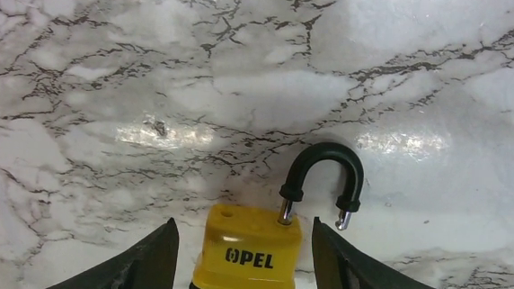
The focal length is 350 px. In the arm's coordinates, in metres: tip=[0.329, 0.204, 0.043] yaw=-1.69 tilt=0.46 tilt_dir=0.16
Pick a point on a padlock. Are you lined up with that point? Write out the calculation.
Padlock: pixel (247, 263)
Where the gripper would land: (246, 224)
Gap right in the picture ~ 0.001 m
Gap up in the picture ~ -0.017 m
Picture right, in the arm's axes = (cos(yaw), sin(yaw)) = (cos(-1.69), sin(-1.69)) = (-0.119, -0.993)
Picture up, in the arm's axes = (-sin(yaw), cos(yaw)) = (0.993, -0.119)
Move = gap right * picture right + gap up * picture up = 0.001 * (-0.119, -0.993) + (-0.017) * (0.993, -0.119) = (-0.017, 0.001) m
Target = tip + move = (0.329, 0.204) + (-0.017, 0.001) = (0.312, 0.205) m
Length of the move = sqrt((-0.017)**2 + 0.001**2) = 0.017 m
Lined up (within 0.02 m)? 0.017 < 0.02, so yes
